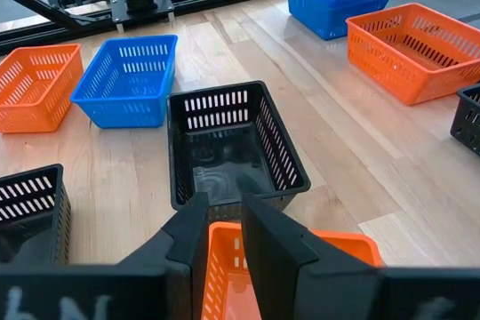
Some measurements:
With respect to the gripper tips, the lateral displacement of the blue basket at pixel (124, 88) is 0.129 m left.
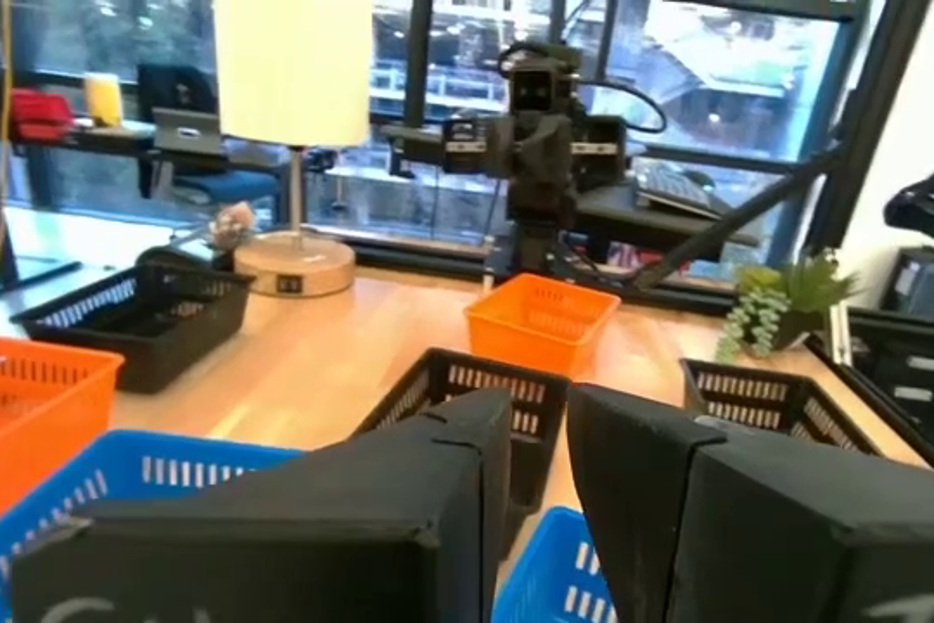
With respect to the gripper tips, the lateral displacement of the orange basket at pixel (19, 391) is 0.343 m left.
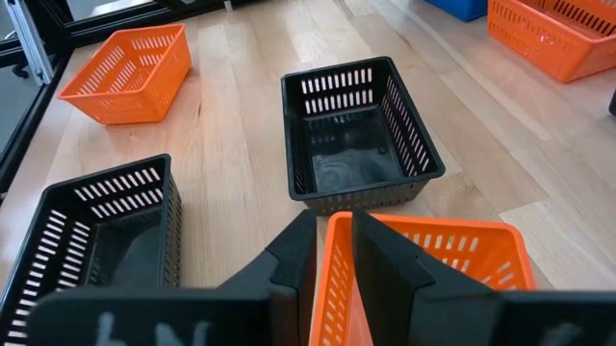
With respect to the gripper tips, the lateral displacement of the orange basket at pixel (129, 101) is 0.216 m left.
